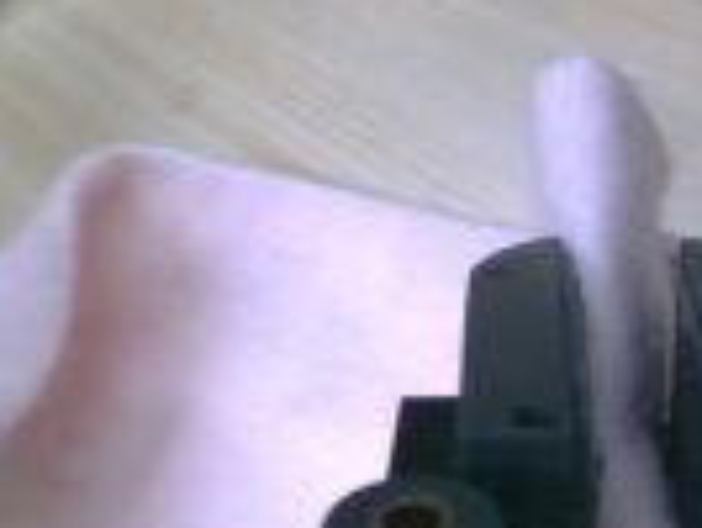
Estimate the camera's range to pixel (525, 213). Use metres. ~0.144 metres
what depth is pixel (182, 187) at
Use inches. ~6.9 inches
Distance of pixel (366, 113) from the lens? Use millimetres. ~174 millimetres
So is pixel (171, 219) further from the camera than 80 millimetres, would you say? yes
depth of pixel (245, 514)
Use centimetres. ~13.1 centimetres
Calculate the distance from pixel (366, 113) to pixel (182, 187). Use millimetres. ~30 millimetres
